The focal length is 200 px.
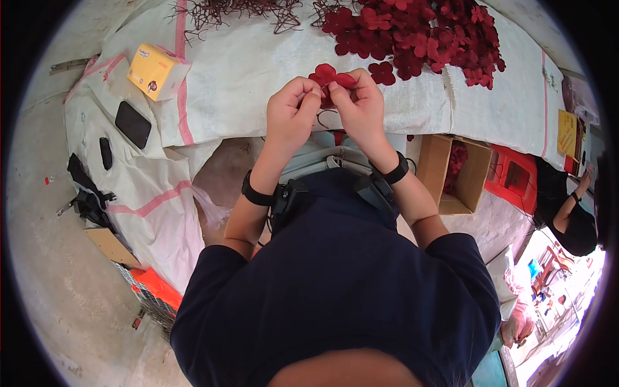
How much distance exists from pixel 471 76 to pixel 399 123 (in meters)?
0.24

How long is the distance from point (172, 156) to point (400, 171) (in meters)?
0.63

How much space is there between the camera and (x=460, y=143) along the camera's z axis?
835mm

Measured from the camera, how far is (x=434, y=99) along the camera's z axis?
0.30 m

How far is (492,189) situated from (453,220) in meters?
0.38

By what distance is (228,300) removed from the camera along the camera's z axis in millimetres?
163

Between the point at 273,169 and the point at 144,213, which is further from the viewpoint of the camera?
the point at 144,213

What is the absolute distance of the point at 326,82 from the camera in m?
0.20

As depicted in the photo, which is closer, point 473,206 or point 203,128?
point 203,128

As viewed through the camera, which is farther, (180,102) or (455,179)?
(455,179)

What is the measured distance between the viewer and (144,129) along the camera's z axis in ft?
1.15

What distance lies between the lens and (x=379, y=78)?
11.91 inches

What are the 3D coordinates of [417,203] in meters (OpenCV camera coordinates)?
(0.178, 0.005, 0.288)

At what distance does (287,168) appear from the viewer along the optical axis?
0.41 m

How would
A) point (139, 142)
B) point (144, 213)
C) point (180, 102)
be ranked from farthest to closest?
1. point (144, 213)
2. point (139, 142)
3. point (180, 102)

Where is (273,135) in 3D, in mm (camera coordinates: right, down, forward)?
(-41, -75, 218)

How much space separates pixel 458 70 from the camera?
0.874 ft

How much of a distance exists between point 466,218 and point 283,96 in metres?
1.54

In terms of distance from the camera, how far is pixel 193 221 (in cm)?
73.9

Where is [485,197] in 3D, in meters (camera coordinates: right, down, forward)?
(1.350, -0.021, 1.054)

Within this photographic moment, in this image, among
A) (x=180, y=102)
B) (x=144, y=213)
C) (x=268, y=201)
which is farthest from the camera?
(x=144, y=213)

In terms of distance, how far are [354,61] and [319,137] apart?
0.592 feet

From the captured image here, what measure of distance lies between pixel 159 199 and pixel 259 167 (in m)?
0.55
